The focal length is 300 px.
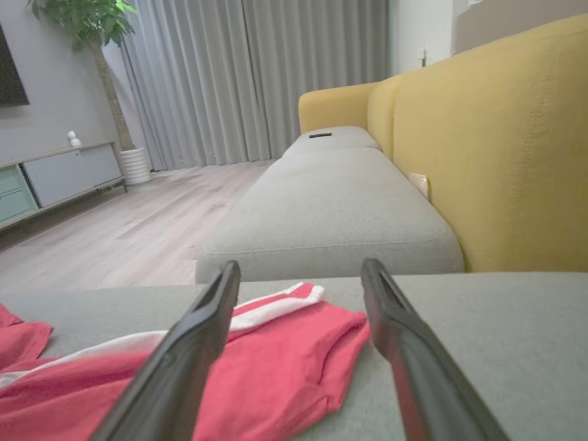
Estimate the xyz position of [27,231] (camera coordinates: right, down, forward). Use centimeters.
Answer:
(-193.1, 7.6, 215.3)

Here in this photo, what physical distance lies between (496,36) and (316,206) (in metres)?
0.991

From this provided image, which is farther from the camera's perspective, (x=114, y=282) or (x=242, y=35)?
(x=242, y=35)

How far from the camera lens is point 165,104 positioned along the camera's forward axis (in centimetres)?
372.4

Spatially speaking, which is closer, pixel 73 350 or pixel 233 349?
pixel 233 349

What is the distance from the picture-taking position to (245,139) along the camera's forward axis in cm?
376.7

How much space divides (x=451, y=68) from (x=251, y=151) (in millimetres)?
3207

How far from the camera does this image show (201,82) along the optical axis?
11.793 ft

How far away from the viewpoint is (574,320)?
0.284 m

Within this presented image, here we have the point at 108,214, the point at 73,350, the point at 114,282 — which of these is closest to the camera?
the point at 73,350

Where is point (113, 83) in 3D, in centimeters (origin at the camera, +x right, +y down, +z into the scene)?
(-190.4, -144.3, 327.4)

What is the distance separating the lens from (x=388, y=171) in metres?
1.011

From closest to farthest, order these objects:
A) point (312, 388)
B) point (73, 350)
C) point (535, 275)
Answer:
1. point (312, 388)
2. point (73, 350)
3. point (535, 275)

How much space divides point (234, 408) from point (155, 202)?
2.532m

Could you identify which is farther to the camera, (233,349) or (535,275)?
(535,275)

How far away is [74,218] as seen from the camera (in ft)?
7.719

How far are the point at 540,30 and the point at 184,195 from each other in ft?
8.141

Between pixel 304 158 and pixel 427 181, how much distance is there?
599 mm

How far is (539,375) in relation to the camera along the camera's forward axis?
8.95 inches

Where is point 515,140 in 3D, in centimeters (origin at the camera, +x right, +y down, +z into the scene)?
(33.4, -12.1, 45.6)

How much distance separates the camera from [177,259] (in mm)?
1402

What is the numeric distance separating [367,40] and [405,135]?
8.412 feet

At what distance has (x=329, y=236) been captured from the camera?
60.9cm
